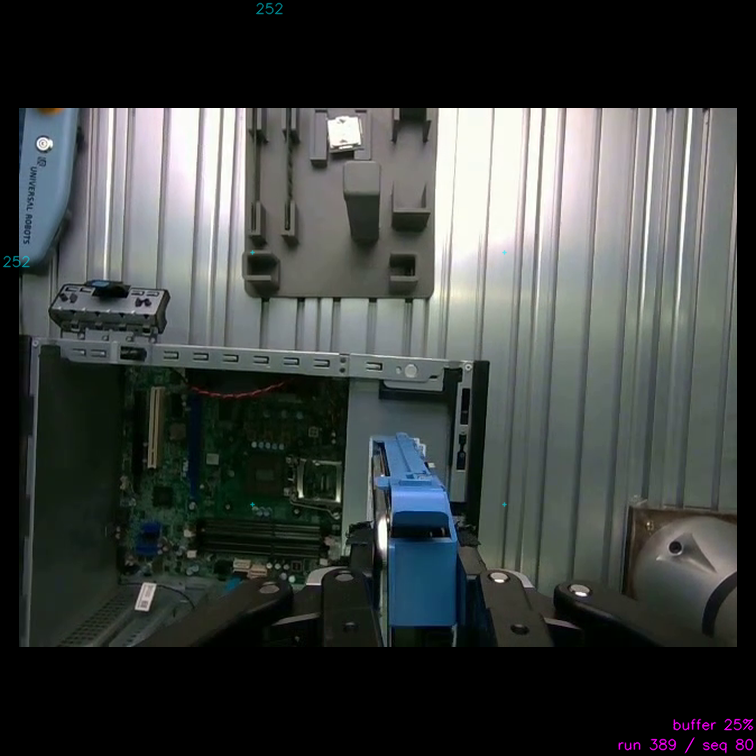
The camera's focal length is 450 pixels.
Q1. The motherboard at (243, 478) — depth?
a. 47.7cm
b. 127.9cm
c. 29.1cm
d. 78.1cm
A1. a. 47.7cm

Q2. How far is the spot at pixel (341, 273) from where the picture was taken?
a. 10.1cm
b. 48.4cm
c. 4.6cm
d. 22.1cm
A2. b. 48.4cm

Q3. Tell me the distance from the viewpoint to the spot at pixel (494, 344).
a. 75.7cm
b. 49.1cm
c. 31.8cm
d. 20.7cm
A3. b. 49.1cm

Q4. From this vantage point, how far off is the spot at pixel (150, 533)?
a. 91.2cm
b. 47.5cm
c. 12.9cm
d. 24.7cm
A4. b. 47.5cm

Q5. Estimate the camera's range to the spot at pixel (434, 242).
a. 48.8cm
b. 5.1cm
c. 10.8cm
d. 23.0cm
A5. a. 48.8cm

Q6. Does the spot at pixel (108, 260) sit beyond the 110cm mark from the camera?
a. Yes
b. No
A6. b. No

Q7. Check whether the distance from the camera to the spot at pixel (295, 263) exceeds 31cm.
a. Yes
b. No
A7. a. Yes

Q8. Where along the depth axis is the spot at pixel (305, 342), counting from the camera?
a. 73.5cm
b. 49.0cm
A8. b. 49.0cm

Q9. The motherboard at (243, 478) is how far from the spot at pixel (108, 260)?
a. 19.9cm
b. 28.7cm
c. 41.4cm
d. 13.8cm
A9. b. 28.7cm

